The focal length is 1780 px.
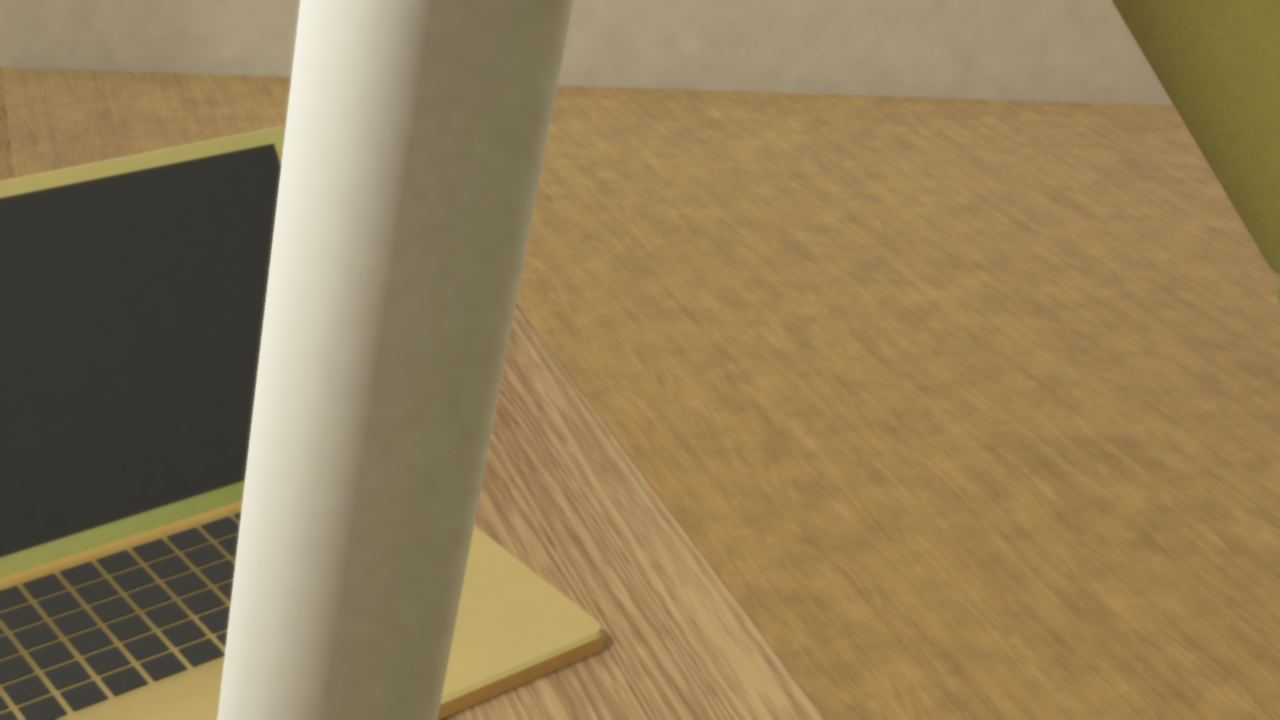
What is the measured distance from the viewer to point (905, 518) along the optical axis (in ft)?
7.735

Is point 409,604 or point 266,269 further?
point 266,269

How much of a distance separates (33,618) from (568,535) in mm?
275

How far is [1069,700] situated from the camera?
201.1 centimetres

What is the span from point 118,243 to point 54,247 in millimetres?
34

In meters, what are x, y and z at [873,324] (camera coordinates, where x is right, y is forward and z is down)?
(0.380, 2.905, -0.058)

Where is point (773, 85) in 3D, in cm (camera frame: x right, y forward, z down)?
(30.0, 400.0, -61.6)

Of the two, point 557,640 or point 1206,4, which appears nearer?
point 1206,4

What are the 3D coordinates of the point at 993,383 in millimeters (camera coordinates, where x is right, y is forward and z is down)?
(540, 2725, 36)

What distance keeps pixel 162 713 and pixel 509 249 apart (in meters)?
0.538

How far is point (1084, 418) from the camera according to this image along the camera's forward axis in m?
2.631

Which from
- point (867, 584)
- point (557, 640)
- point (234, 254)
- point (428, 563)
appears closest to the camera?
point (428, 563)

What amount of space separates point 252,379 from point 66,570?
14.6cm

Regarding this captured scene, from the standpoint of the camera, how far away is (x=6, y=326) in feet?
2.970

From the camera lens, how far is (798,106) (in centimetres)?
392.1

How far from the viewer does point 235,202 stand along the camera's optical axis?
98.4 centimetres

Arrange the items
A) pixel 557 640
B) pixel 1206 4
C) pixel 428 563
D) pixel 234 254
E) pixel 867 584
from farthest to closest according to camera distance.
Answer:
1. pixel 867 584
2. pixel 234 254
3. pixel 557 640
4. pixel 428 563
5. pixel 1206 4

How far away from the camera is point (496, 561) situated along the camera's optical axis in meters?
0.911

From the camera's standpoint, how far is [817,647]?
6.852ft

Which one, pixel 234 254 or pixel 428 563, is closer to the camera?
pixel 428 563

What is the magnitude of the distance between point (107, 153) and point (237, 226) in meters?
2.687

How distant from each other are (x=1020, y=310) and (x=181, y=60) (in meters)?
2.029

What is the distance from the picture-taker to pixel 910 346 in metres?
2.834
